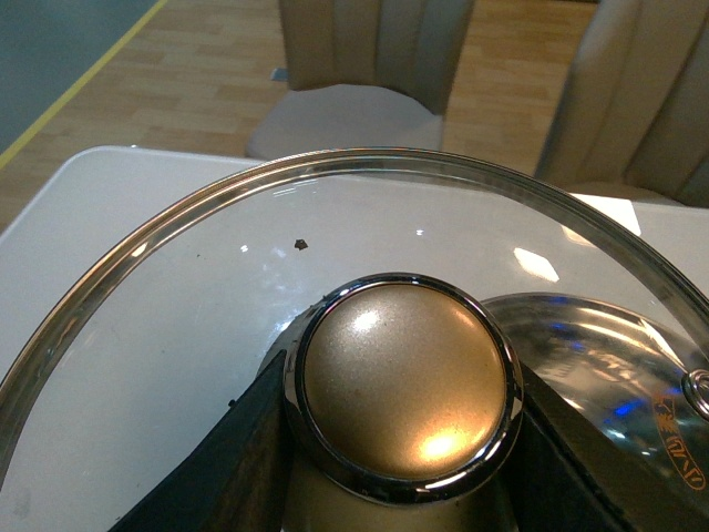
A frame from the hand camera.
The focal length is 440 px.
From where the picture was taken, point 191,213 is about 176 mm away.
The image puts point 547,258 at a depth of 173 mm.
From the lens, point 421,471 is about 70 mm away.
A straight line from point 547,258 to point 440,81 would be 1072 mm long.
Between point 20,249 and point 428,477, the nearer to the camera turns out to be point 428,477.
